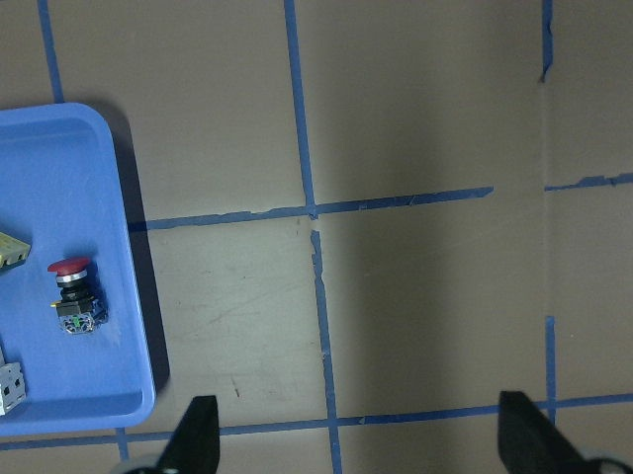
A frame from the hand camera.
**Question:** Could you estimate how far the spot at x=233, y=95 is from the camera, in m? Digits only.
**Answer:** 0.433

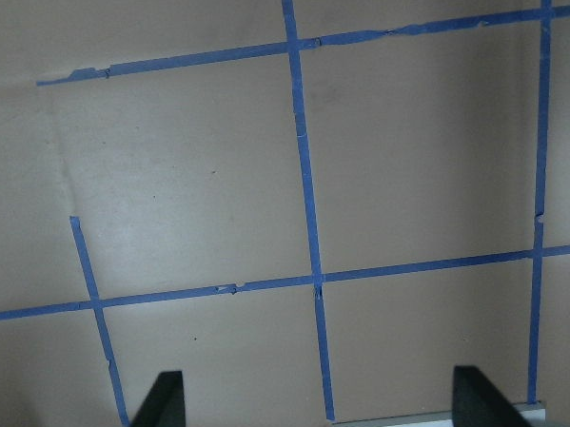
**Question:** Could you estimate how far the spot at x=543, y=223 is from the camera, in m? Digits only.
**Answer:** 0.464

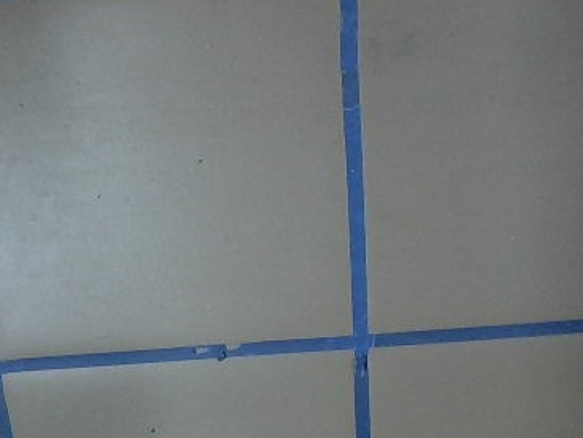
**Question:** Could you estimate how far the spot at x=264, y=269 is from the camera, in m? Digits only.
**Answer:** 0.471

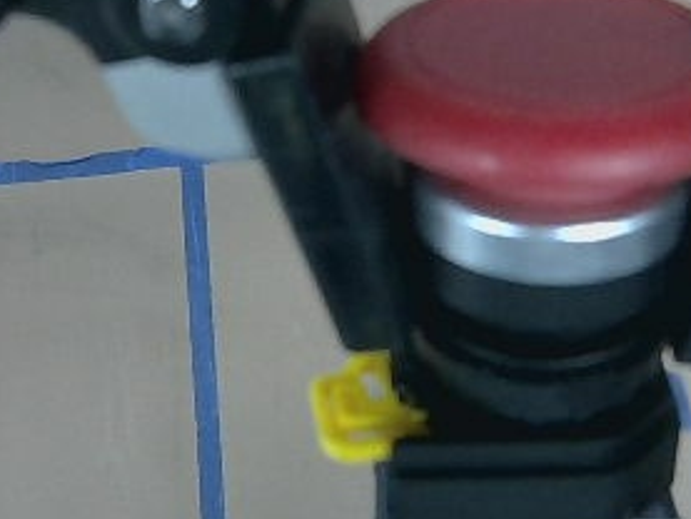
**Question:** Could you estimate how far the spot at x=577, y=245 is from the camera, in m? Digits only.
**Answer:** 0.118

